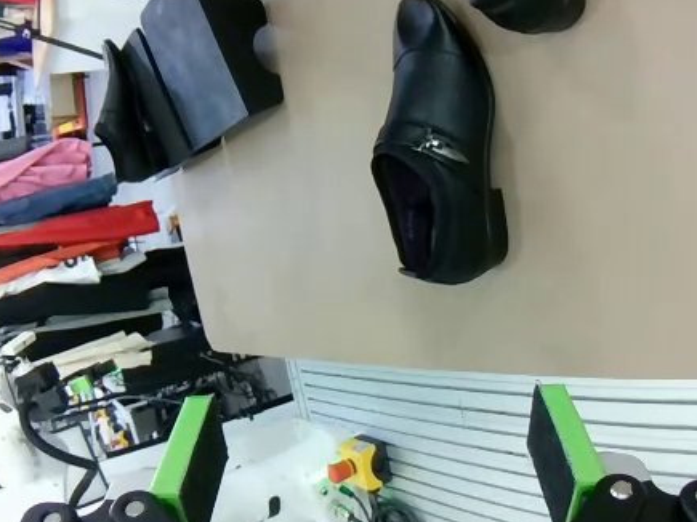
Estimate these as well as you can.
What's the range from the camera to pixel (249, 144) in cm? Return JSON.
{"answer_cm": 88.4}

the camera and pixel (659, 281) less than 58 centimeters apart? Return JSON.
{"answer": true}

Between pixel (303, 92) and pixel (20, 164), how far is it in cm? Return JSON.
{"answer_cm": 168.2}

Depth of pixel (303, 92) from the viewer in cm? Return JSON.
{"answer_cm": 73.5}

How far would I have to move to get from pixel (289, 159) to pixel (249, 144) in a straight line in cm? Return JSON.
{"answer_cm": 12.1}

Along the viewing direction, how far away is pixel (20, 164) in cm? Return JSON.
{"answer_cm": 193.0}

What's the camera's distance to pixel (364, 493) in cm? Return JSON.
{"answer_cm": 103.0}

